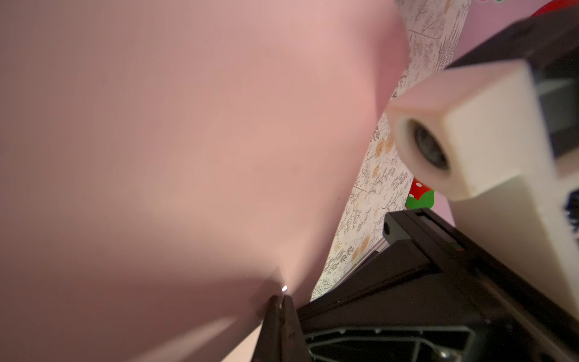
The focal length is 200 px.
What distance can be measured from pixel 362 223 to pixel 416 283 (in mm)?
304

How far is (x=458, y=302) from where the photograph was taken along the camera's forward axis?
7.7 centimetres

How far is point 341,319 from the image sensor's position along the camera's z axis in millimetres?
91

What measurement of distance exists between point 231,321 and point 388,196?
0.445 metres

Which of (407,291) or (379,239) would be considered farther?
(379,239)

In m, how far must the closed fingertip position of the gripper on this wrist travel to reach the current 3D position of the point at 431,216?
0.100

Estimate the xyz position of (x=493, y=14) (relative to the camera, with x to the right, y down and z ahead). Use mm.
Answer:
(445, -342, 426)

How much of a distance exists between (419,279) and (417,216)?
45 mm

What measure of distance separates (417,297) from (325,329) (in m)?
0.041

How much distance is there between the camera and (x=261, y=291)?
8.5 centimetres

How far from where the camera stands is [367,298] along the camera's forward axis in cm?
9.3

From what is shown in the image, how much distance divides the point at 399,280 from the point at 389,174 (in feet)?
1.144

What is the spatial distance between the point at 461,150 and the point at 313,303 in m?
0.085

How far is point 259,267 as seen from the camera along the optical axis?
78 millimetres

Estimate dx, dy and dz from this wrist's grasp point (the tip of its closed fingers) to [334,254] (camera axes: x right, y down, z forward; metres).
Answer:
(0.087, 0.048, 0.237)

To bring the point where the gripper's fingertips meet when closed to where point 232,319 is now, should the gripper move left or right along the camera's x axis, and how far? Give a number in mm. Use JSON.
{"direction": "left", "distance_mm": 18}

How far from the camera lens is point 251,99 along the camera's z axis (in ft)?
0.157

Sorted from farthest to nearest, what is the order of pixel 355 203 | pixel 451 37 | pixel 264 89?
pixel 451 37
pixel 355 203
pixel 264 89

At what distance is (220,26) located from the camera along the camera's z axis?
0.141ft

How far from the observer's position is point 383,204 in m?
0.436

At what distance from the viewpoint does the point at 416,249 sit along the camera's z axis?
0.331 feet

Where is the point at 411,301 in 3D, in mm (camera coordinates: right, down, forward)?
(55, 44, 85)

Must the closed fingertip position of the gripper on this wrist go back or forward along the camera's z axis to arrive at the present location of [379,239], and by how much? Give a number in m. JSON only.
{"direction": "forward", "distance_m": 0.410}

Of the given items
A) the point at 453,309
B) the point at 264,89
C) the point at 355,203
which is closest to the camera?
the point at 264,89

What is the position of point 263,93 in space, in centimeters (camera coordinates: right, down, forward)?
(-0.4, -2.2, 4.9)

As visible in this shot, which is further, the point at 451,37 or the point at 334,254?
the point at 451,37

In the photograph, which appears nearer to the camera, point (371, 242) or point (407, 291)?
point (407, 291)
